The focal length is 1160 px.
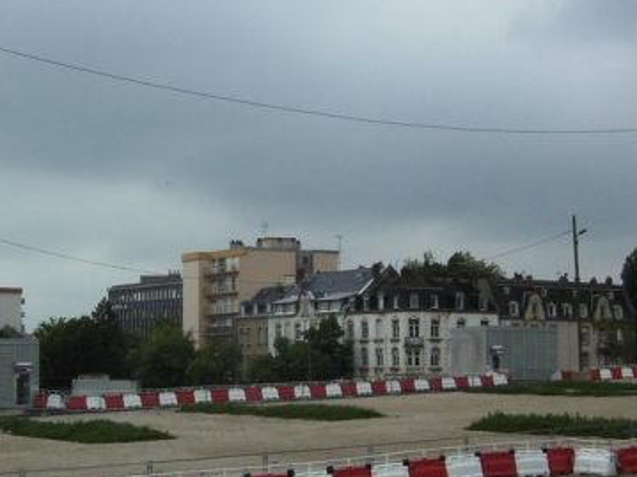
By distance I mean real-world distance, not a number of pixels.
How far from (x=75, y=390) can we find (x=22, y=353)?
51.4 feet

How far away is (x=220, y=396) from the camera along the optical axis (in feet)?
189

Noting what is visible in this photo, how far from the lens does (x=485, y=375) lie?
212 feet

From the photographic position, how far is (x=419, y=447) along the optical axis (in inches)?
1306

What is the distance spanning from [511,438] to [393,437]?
4687 mm

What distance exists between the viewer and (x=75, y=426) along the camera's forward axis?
136ft

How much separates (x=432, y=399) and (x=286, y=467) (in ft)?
112

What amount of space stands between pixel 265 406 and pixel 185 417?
4.47 meters

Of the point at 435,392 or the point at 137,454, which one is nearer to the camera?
the point at 137,454

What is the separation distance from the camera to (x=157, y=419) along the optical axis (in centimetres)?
4768

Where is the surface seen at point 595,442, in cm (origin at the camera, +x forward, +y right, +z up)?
(3005, 709, -525)

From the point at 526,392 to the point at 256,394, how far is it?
13480 mm

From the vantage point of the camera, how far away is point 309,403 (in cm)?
5382

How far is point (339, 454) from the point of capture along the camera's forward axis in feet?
103

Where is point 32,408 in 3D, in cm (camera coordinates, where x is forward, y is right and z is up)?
(5415, -1361, -810)

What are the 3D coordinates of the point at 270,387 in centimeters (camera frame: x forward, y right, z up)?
(5881, -244, -761)

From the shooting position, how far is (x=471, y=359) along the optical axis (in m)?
69.5

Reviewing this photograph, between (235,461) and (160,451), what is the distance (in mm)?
4560

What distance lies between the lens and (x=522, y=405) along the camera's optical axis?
5032cm
